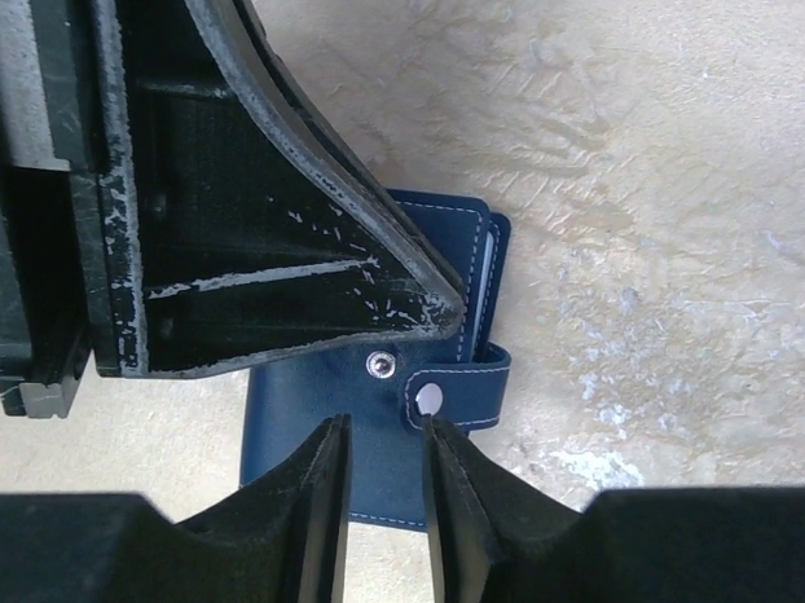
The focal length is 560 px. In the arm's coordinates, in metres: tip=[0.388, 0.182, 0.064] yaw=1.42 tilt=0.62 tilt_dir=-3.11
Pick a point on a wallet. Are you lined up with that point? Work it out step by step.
Wallet: at (386, 382)
Going straight down, the gripper lands at: (395, 412)
Gap right in the picture: about -0.003 m
Gap up in the picture: about 0.009 m
Picture right, in the arm's axes = (cos(yaw), sin(yaw)) = (cos(1.42), sin(1.42)) = (0.150, 0.989)
Picture up, in the arm's axes = (-sin(yaw), cos(yaw)) = (-0.989, 0.150)
Move = gap right * picture right + gap up * picture up = -0.003 * (0.150, 0.989) + 0.009 * (-0.989, 0.150) = (-0.009, -0.002) m
Goal = tip + move = (0.388, 0.182) + (-0.009, -0.002) = (0.379, 0.180) m
Distance to move = sqrt((-0.009)^2 + (-0.002)^2) = 0.009 m
Lined up (within 0.02 m)? 0.009 < 0.02, so yes
